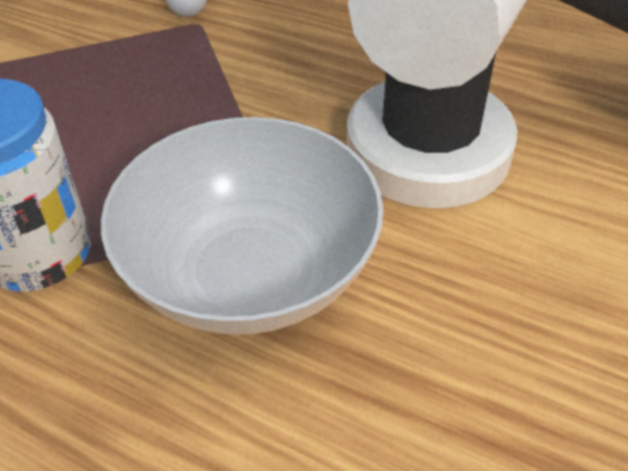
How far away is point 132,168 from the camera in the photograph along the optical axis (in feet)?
1.741

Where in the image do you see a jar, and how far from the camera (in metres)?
[7, 182], 0.458 metres

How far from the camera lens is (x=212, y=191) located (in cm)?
57.6

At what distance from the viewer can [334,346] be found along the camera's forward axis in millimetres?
508

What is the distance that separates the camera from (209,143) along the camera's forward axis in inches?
22.34

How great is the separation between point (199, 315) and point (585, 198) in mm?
329

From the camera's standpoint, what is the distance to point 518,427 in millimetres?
469

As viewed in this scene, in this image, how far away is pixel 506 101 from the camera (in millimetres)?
682

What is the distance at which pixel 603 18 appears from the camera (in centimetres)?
54.2

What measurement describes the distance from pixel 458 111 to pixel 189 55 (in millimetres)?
302

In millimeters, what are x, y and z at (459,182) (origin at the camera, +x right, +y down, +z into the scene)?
(109, -40, 570)

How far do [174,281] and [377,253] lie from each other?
15.0cm

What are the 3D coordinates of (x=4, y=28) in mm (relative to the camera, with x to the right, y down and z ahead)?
(-324, -217, 774)

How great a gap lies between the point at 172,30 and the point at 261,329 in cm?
42.2

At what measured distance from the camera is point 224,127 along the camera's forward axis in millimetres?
564
